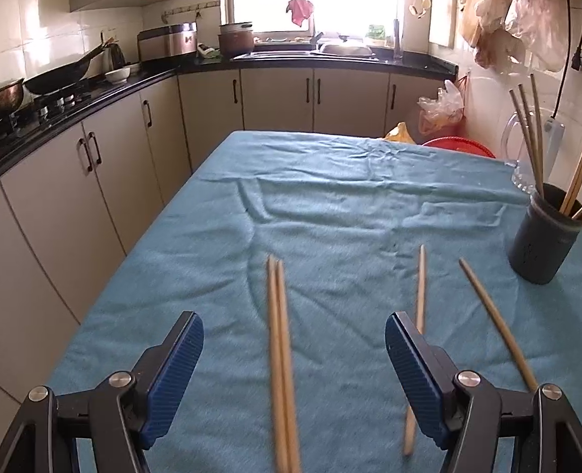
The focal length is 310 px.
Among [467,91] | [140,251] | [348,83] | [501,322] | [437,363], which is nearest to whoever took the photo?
[437,363]

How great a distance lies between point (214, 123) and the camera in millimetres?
1572

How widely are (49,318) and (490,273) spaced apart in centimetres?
113.6

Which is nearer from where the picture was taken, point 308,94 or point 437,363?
point 437,363

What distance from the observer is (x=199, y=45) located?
170.0 cm

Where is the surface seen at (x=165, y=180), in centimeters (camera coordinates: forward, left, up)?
(149.4, 65.3, 29.1)

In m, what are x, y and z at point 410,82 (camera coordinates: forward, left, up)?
(1.287, -0.576, 0.746)

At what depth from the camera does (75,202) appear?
2.841ft

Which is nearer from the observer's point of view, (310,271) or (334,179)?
(310,271)

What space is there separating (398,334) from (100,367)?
0.25m

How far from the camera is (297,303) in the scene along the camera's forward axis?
283 mm

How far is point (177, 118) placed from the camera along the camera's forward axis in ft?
4.97

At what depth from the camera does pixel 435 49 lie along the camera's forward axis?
143.8cm

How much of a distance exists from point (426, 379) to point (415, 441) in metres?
0.16

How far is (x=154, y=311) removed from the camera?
267 mm

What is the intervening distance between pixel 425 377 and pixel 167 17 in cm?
238.1

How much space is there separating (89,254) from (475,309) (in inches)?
45.77

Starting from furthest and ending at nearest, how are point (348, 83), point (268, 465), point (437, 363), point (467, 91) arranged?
point (348, 83), point (467, 91), point (268, 465), point (437, 363)

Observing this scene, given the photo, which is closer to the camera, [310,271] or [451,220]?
[310,271]

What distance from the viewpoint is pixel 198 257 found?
32.9 centimetres

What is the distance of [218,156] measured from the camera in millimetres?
539

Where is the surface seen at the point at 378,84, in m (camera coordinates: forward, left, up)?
(1.328, -0.420, 0.735)

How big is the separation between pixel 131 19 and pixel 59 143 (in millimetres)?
1476
